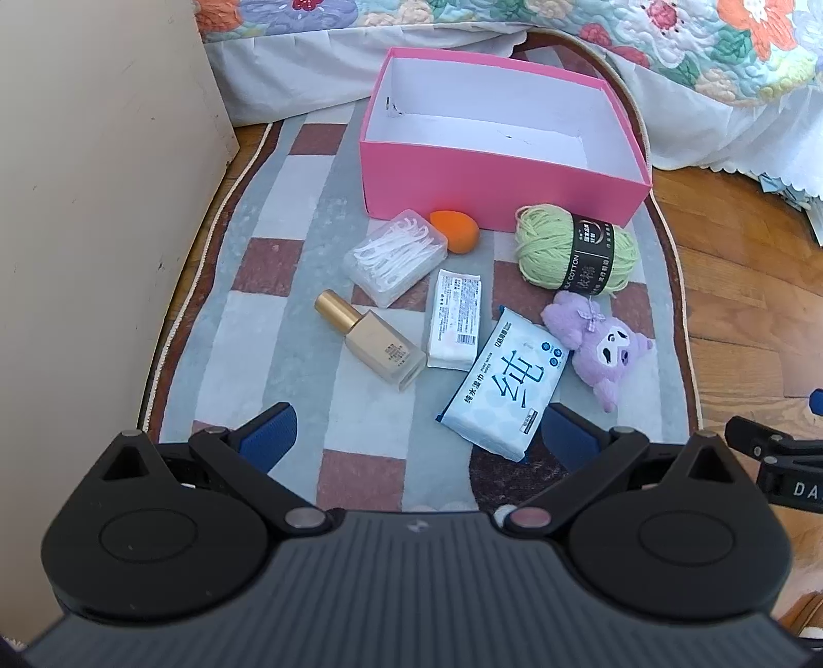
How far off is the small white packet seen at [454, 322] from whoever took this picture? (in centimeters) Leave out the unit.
33.4
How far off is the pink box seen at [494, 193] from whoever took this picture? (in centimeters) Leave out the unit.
35.1
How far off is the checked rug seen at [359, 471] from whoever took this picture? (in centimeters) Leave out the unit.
29.7
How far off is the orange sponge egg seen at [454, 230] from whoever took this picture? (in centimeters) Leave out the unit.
36.5
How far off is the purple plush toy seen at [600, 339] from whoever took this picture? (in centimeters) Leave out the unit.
31.2
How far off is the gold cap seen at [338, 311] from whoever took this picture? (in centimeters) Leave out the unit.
33.0
